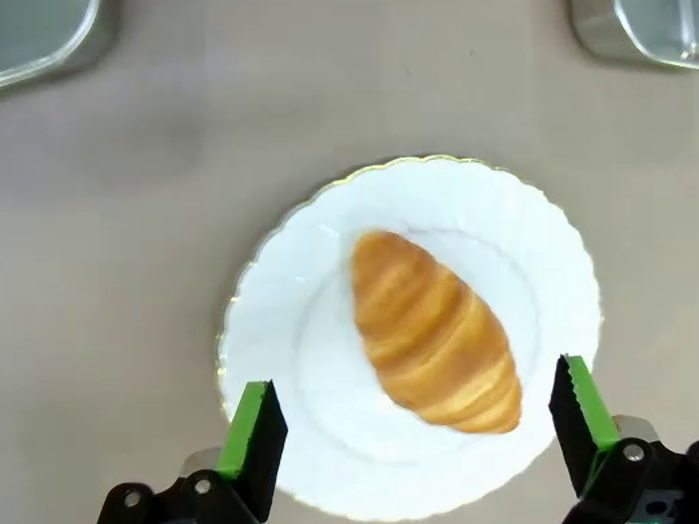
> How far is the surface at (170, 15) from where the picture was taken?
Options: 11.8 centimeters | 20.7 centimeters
20.7 centimeters
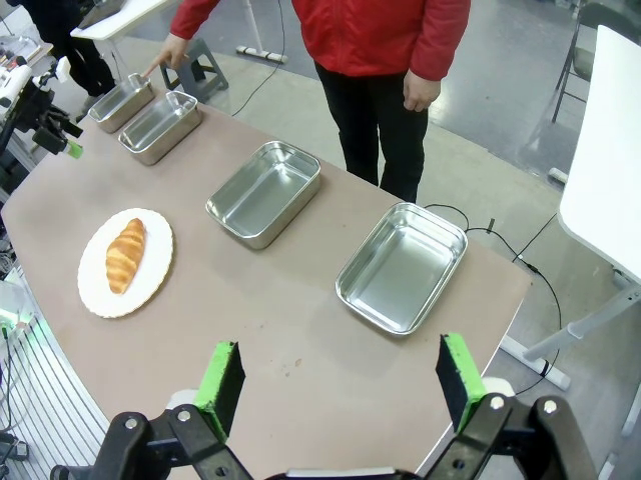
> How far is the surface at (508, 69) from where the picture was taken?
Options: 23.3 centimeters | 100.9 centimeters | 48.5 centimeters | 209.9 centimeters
209.9 centimeters
